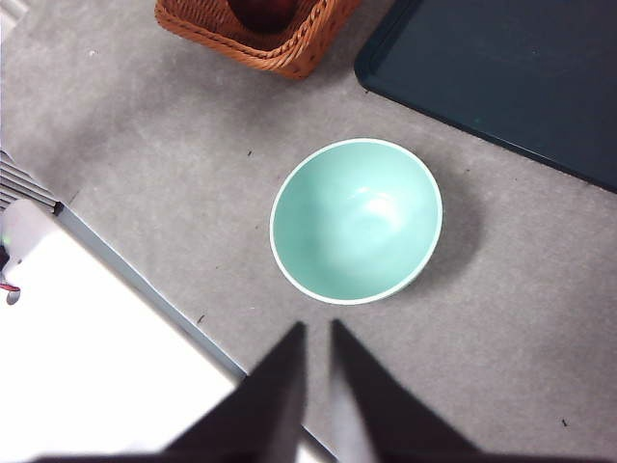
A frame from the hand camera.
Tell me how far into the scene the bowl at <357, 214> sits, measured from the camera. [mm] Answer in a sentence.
From the viewpoint of this photo, the bowl at <357, 214> is 349 mm away.

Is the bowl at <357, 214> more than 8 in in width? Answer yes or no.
No.

